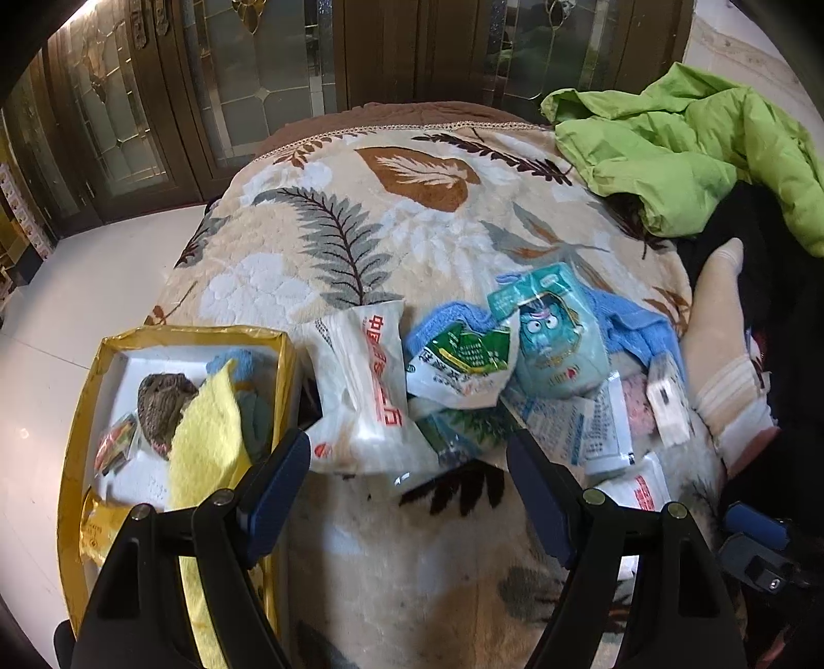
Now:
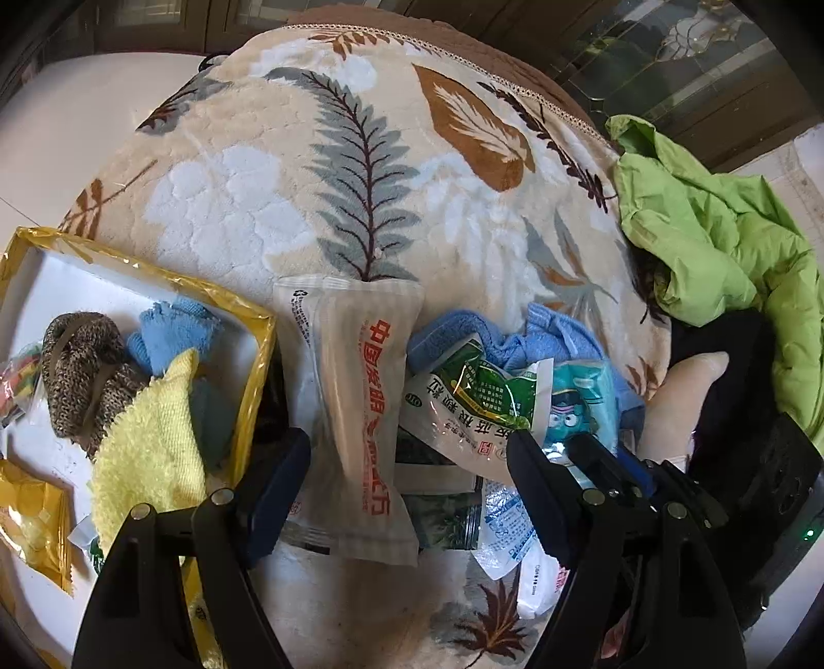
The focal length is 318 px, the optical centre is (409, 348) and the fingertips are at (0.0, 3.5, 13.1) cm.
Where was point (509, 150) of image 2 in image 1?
[449, 177]
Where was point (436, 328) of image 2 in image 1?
[425, 322]
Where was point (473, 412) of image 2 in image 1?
[460, 370]
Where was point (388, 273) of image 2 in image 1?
[377, 300]
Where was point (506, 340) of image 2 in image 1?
[487, 313]
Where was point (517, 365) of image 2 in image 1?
[494, 326]
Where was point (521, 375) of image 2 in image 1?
[495, 329]
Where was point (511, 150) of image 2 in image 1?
[452, 176]
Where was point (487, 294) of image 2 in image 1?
[462, 285]
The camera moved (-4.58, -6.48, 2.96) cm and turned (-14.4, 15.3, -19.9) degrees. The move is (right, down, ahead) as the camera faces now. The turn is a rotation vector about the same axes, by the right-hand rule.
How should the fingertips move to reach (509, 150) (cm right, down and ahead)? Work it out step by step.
Same point in image 1: (449, 177)
Lens distortion: too large to triangulate
Estimated depth ≈ 23.1 cm
Right of the camera ≈ 8.8 cm
Down from the camera ≈ -17.5 cm
From the fingertips = (right, down, depth) - fingertips = (8.8, -17.5, 23.1) - (0.0, 3.5, 13.1) = (8.8, -21.0, 10.0) cm
If I closed now, would that point be between the fingertips? no
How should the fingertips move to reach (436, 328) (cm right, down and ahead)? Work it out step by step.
Same point in image 1: (425, 322)
Lens distortion: small
With the camera's turn undone = (425, 322) rotated by (14.4, -15.3, 19.9) degrees = (362, 230)
Parallax in y = 230 - 328 = -98 px
Pixels from centre = 230 - 348 = -118 px
Depth = (focal length * move down - pixels from centre * move ahead) / parallax = (318 * (-6.48) - (-118) * 2.96) / (-98) = (-2060.64 - (-349.28)) / (-98) = -1711.36 / (-98) = 17.5 cm
Right of the camera = (x - centre x) * depth / focal length = (436 - 409) * 17.5 / 318 = 1.5 cm
Down from the camera = (y - centre y) * depth / focal length = (328 - 348) * 17.5 / 318 = -1.1 cm
From the fingertips = (right, down, depth) - fingertips = (1.5, -1.1, 17.5) - (0.0, 3.5, 13.1) = (1.5, -4.6, 4.4) cm
If I closed now, would that point be between the fingertips? no
